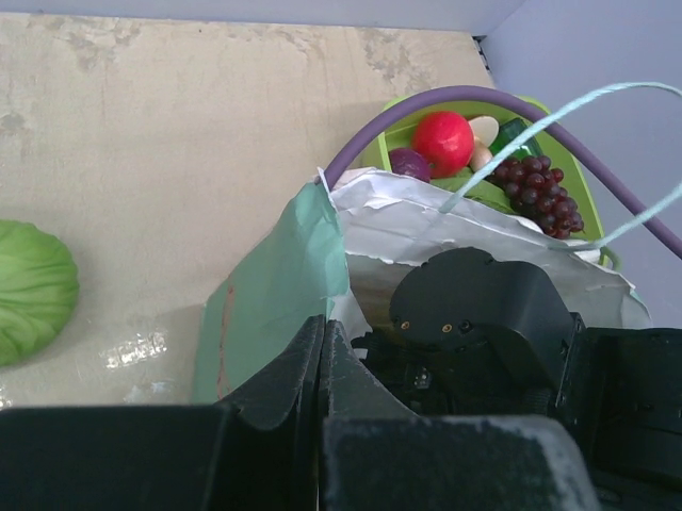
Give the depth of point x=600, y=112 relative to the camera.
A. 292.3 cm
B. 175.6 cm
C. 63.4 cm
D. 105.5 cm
C.

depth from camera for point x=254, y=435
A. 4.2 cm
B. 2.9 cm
A.

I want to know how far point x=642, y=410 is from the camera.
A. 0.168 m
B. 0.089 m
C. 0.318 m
A.

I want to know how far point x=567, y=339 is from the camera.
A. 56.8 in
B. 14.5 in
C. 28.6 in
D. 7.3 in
D.

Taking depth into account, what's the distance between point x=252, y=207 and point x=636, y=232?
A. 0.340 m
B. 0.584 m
B.

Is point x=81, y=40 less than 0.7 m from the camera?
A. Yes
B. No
A.

